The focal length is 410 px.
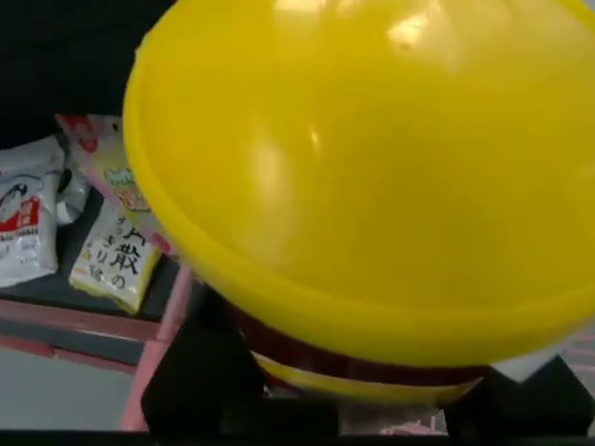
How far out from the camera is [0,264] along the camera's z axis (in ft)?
1.97

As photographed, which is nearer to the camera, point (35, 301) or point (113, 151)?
point (113, 151)

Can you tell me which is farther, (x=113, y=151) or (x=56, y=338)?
(x=56, y=338)

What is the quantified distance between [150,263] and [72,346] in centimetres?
76.6

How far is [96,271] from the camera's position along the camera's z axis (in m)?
0.51

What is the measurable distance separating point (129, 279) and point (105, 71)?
0.28 m

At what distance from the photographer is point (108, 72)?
0.55 meters

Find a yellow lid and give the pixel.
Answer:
(410, 161)

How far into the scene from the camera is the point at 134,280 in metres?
0.49

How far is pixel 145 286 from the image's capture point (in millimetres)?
488

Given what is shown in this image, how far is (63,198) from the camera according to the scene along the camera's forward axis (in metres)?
0.59

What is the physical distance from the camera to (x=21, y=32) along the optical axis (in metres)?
0.52

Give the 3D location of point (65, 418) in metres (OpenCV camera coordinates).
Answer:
(-0.582, 0.490, 1.041)

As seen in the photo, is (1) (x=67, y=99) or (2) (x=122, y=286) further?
(1) (x=67, y=99)

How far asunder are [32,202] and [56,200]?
0.03m

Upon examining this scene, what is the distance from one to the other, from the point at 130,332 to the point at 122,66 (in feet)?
1.11

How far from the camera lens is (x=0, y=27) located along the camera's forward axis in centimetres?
52.7

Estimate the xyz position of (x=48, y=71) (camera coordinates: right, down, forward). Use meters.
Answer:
(-0.346, -0.212, 0.580)
